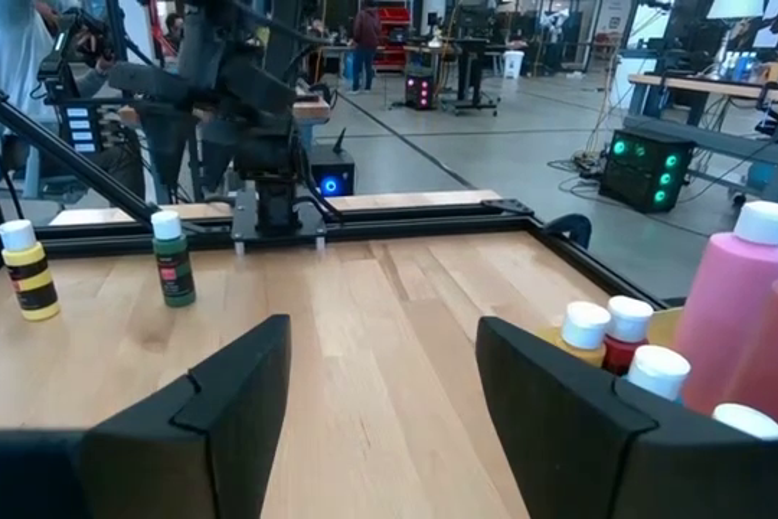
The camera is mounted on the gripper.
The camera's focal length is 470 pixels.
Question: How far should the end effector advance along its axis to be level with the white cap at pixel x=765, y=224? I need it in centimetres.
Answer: 20 centimetres

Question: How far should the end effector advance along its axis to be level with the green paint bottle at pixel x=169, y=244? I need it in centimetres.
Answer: 35 centimetres

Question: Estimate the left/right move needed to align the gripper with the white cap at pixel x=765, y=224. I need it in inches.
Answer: right: 10 inches

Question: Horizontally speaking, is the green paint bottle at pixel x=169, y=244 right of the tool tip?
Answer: nope

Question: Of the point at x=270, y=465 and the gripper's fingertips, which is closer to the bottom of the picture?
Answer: the point at x=270, y=465

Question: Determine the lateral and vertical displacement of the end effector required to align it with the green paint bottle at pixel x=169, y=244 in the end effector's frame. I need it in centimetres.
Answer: left: 19 centimetres / down: 10 centimetres

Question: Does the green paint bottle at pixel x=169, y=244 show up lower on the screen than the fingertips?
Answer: nope

